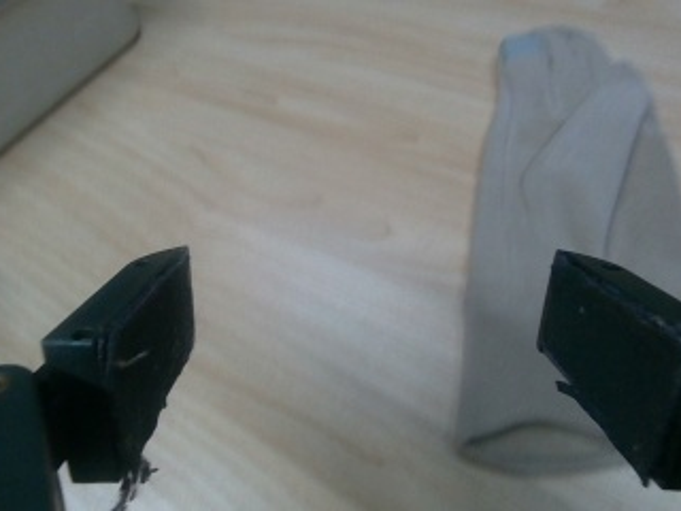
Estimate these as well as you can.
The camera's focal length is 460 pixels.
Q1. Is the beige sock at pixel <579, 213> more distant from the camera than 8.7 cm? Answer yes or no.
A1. Yes.

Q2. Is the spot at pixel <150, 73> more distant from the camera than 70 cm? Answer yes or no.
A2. No.

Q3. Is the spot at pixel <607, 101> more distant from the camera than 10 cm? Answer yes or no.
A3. Yes.

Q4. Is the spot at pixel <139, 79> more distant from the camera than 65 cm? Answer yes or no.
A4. No.

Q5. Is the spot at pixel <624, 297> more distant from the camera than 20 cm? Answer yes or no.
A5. No.

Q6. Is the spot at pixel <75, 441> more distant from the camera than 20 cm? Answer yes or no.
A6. No.

